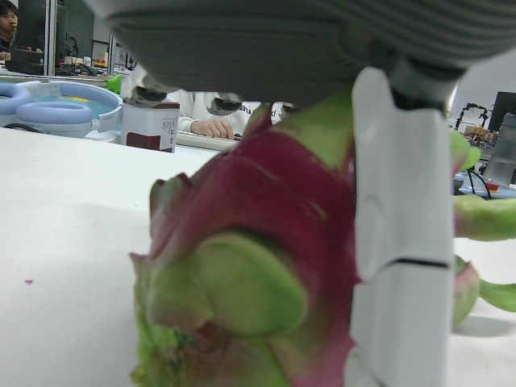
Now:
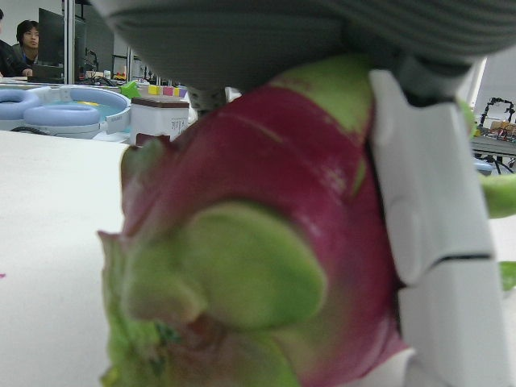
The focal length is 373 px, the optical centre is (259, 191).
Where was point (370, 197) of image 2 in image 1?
moved
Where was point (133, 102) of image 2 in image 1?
[125, 102]
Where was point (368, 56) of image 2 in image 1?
moved
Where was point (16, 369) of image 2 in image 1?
[60, 369]
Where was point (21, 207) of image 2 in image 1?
[31, 212]
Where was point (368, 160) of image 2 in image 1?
moved
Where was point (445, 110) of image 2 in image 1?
moved
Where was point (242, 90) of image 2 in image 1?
moved
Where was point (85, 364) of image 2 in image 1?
[119, 365]
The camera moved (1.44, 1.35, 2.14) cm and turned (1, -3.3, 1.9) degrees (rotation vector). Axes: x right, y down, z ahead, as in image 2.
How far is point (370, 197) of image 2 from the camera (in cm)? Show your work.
Same point in image 1: it moved, so can't triangulate
Estimated depth ≈ 7.6 cm
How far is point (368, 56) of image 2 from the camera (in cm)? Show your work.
Same point in image 1: it moved, so can't triangulate
Estimated depth ≈ 7.7 cm
